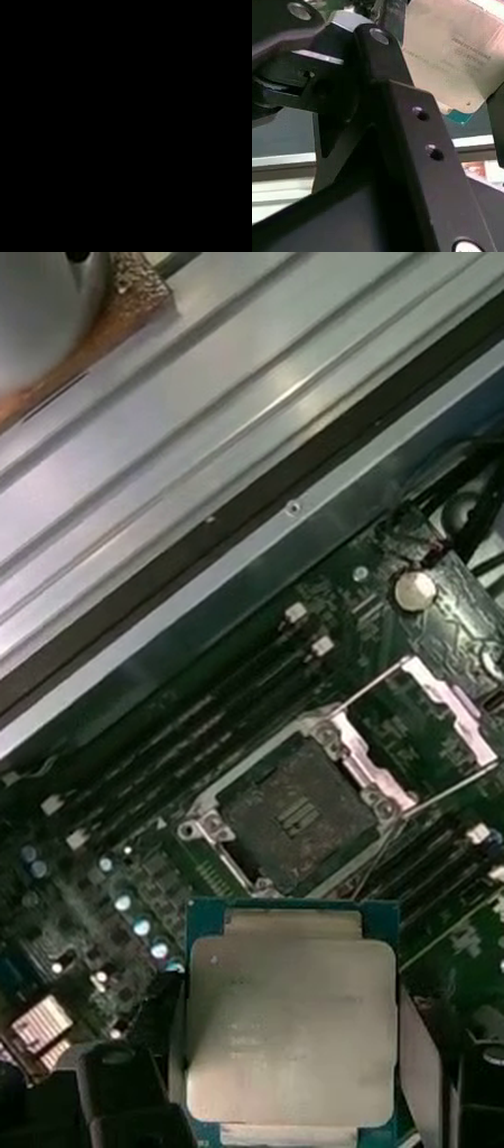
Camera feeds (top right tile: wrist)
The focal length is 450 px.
> Give the 3D distance separating the surface at 380,31 and the cpu located at 469,47. Give it in metres.
0.041 m.
> Give the 3D distance separating the surface at 309,217 and the surface at 441,212. Give it in metres.
0.020 m.
> Give the 3D distance separating the surface at 366,188 and the surface at 328,231. Give it in metres.
0.012 m.
> Give the 3D distance separating the surface at 448,73 and the surface at 281,21. Give it in metres.
0.068 m.
> How far is the surface at 448,73 from where the picture was taken (metres)?
0.149 m.
